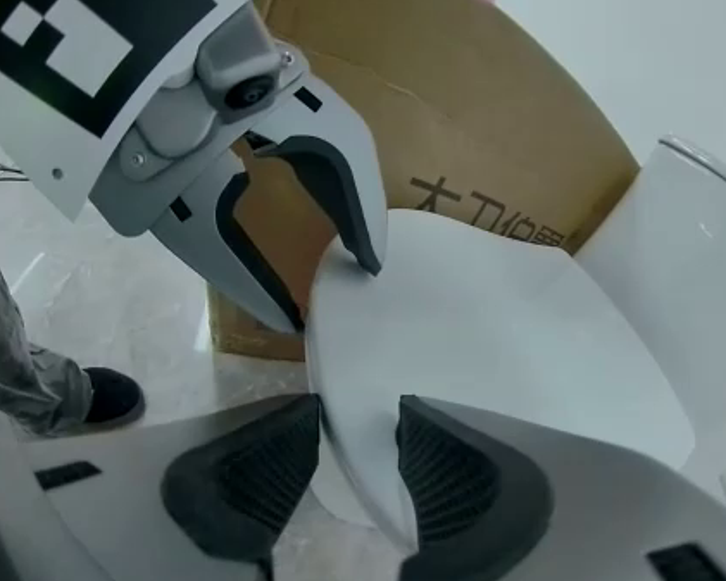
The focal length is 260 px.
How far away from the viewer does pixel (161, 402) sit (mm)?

approximately 348 mm

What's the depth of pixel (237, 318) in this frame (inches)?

approximately 15.4 in

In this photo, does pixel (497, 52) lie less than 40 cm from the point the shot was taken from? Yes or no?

yes

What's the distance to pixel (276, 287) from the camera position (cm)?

approximately 13.3 cm

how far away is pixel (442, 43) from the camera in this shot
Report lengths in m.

approximately 0.183 m

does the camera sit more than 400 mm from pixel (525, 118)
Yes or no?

no

